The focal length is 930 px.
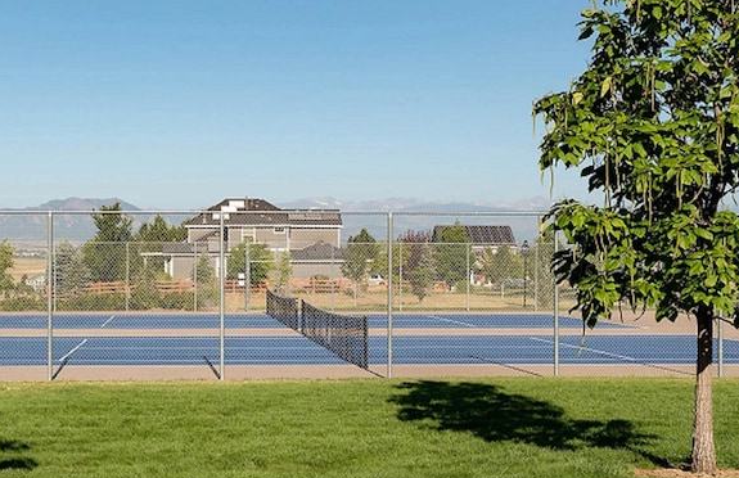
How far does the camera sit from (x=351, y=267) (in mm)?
37804

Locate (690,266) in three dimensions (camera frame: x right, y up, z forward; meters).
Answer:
(2.83, -0.24, 8.20)

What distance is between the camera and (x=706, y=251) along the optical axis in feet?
27.4

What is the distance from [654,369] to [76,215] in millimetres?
12181

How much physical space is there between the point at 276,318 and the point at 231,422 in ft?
80.6

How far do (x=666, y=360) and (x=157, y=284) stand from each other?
20651 mm

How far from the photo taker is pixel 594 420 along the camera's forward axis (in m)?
12.6

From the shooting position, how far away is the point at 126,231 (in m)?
40.9

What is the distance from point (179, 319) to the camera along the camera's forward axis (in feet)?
124

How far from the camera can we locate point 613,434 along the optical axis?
11630 millimetres

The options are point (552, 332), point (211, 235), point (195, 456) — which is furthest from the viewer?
point (211, 235)

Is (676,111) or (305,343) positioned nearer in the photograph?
(676,111)

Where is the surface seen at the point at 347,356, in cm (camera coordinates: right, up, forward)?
(-50, -271, 2145)

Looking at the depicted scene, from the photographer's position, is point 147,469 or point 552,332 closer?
point 147,469

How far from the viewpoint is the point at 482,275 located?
40.5 meters

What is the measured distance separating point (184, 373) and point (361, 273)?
19.4 m

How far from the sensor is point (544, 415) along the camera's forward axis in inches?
515

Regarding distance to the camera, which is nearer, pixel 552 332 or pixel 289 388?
pixel 289 388

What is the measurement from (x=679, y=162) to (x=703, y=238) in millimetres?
741

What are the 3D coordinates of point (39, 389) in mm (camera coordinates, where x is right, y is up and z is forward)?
(-5532, -2529, 15557)

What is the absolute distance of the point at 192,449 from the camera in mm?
10690

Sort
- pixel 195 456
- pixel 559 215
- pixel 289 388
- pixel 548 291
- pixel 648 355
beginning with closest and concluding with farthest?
pixel 559 215, pixel 195 456, pixel 289 388, pixel 648 355, pixel 548 291

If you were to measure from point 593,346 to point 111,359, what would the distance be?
46.4 feet
